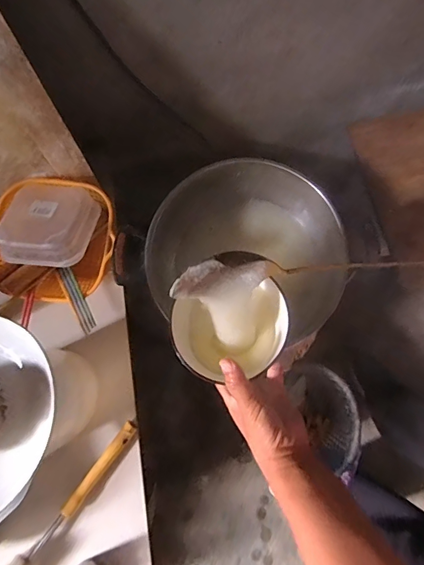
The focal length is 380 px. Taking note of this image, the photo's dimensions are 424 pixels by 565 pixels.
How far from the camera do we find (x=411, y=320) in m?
1.173

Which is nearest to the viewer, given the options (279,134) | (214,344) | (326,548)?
(326,548)

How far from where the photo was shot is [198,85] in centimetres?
62.7

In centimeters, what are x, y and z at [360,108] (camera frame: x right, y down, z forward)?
(34.2, -39.9, 79.3)

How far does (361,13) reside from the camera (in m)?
0.521

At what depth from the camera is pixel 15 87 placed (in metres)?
0.476

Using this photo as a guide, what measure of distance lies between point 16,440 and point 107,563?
298 mm

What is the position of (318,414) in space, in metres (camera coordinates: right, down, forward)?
(0.286, 0.331, 1.086)

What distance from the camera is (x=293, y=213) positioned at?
0.715m

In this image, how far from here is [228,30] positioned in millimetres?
503

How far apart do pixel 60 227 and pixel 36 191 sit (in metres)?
0.085

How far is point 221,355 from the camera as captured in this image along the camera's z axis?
512 millimetres

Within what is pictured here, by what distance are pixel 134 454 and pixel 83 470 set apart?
7.8 cm

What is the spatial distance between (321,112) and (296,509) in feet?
2.379

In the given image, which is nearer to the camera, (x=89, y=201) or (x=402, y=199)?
(x=89, y=201)

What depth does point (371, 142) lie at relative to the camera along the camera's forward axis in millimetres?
724

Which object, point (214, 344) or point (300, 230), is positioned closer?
point (214, 344)

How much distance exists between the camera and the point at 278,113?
776 millimetres

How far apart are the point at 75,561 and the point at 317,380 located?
673 millimetres

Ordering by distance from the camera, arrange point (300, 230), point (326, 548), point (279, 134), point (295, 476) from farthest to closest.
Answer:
point (279, 134) → point (300, 230) → point (295, 476) → point (326, 548)

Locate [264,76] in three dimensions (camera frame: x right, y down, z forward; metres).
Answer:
(0.095, -0.378, 0.637)

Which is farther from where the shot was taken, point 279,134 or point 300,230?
point 279,134

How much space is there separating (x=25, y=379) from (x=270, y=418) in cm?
26.8
